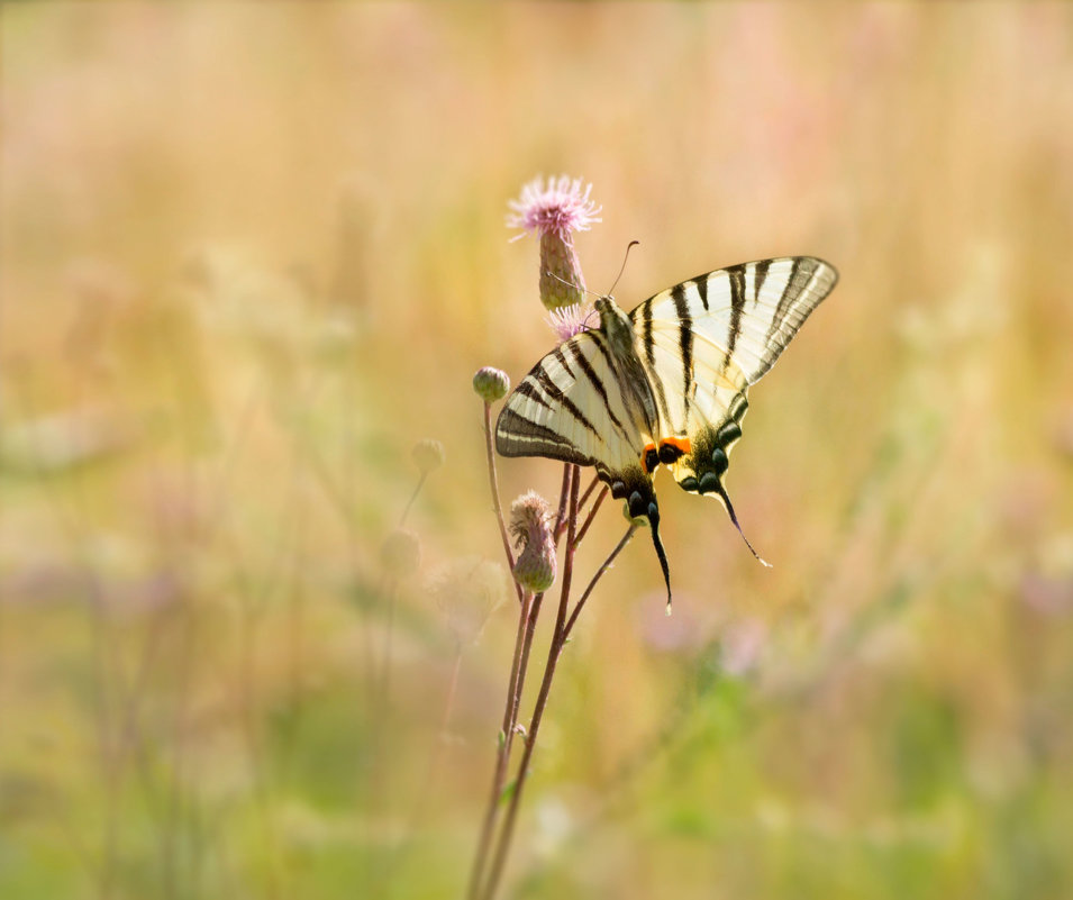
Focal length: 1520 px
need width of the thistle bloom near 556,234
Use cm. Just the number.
1.2

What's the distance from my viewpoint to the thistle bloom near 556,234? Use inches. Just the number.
8.6

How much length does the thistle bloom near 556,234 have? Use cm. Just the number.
1.9

